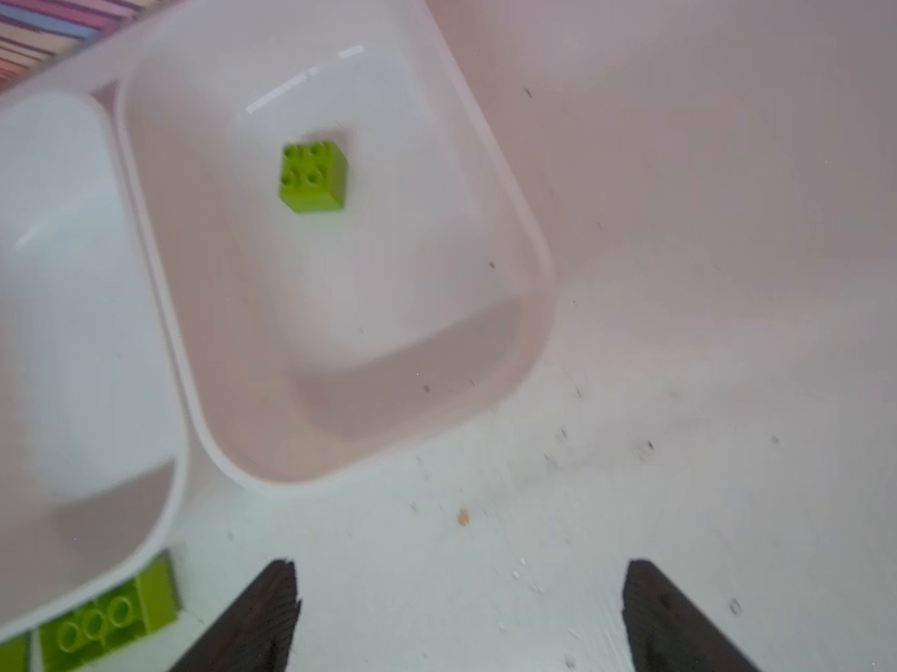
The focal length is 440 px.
Own-frame vertical fingertip shift toward the lime green lego at (134,609): Down.
sensor-to-lime green lego at (134,609) distance: 22.9 cm.
the lime green lego at (134,609) side-to-side offset from the gripper axis: 16.4 cm to the left.
